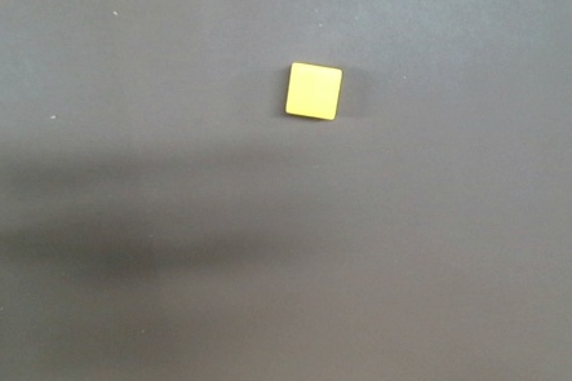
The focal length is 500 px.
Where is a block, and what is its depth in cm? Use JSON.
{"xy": [314, 92], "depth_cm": 51.1}
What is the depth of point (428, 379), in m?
0.637
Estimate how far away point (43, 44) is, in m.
0.532
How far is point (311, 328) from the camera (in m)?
0.620
